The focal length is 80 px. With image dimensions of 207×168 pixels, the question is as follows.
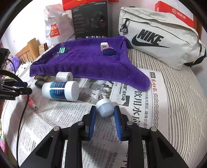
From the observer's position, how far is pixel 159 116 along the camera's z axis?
10.7 cm

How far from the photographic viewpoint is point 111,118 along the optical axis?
116mm

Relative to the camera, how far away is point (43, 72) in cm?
19.3

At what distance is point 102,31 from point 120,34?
124mm

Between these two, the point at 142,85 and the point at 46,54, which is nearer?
the point at 142,85

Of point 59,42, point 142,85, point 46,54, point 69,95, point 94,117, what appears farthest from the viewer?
point 59,42

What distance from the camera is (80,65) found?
158mm

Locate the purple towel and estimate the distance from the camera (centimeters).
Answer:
[90,64], 15.3 centimeters

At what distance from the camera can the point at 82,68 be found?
0.162 meters

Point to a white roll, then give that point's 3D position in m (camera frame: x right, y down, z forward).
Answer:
(64, 76), at (-0.085, -0.023, 0.151)

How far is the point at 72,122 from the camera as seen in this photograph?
0.362 ft

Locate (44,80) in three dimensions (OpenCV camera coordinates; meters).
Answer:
(-0.172, -0.020, 0.176)

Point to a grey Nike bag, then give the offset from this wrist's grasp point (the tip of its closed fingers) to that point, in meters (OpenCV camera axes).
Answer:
[161, 38], offset (0.181, -0.194, 0.041)

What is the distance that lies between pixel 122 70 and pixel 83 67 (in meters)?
0.080

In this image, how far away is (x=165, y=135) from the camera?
0.083 meters

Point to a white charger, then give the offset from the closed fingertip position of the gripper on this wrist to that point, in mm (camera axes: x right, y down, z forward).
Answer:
(104, 46), offset (-4, -178, 119)

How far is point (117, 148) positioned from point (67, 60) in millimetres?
272

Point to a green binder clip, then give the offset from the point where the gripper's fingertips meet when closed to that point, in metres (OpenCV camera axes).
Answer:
(62, 50), offset (-0.188, -0.199, 0.155)

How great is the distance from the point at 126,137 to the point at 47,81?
0.752ft

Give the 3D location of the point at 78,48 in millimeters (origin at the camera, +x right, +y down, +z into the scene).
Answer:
(-115, -169, 301)

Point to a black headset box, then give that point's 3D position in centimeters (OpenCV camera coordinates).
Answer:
[90,20], at (-7.6, -35.2, 30.3)

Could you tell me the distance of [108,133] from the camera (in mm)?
98
